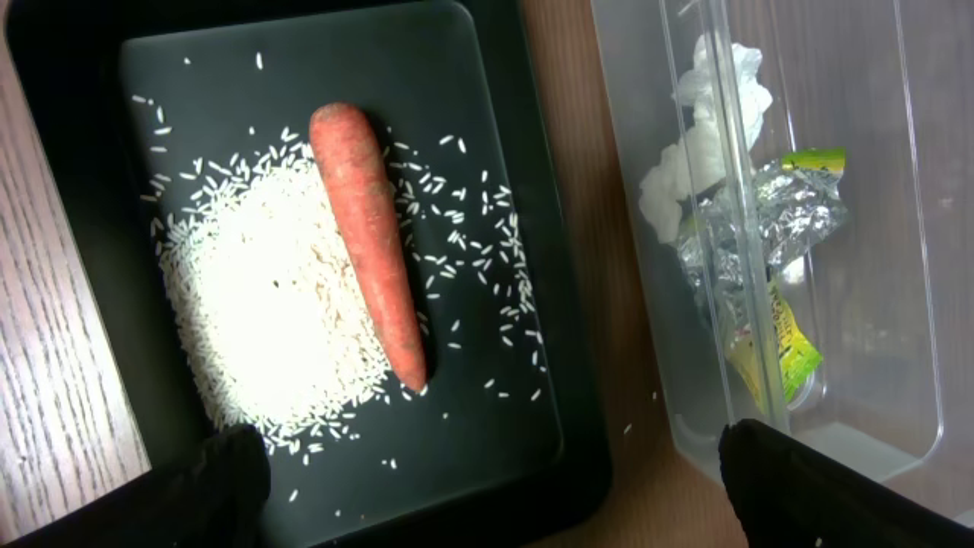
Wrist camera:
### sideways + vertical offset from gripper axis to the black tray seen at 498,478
right by 0.5 cm / down by 14.4 cm

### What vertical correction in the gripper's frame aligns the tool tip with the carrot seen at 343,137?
up by 3.1 cm

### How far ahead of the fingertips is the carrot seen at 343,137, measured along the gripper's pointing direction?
about 14.9 cm

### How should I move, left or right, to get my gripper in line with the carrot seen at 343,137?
left

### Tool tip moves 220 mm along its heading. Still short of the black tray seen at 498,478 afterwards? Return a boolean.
false

